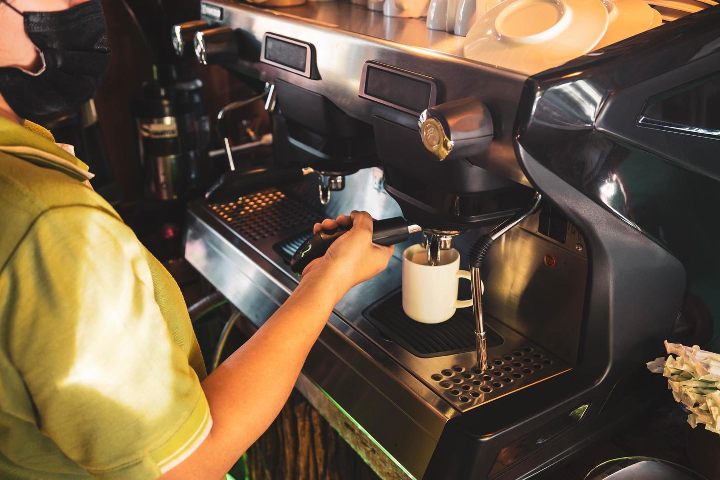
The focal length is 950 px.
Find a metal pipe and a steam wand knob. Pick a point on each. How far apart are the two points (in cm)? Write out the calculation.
Metal pipe: at (477, 277), depth ≈ 103.0 cm
Steam wand knob: at (456, 128), depth ≈ 87.4 cm
Offset in the image plane ≈ 14.9 cm
Depth offset = 103.0 - 87.4 = 15.6 cm
Straight-line distance = √(offset in the image plane² + depth offset²) = √(14.9² + 15.6²) = 21.6 cm
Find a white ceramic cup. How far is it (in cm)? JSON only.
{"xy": [431, 285], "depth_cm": 112.5}
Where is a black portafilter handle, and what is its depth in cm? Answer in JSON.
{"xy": [327, 237], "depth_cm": 106.4}
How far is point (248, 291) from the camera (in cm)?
133.5
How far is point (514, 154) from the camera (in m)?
0.89
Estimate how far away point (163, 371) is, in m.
0.78
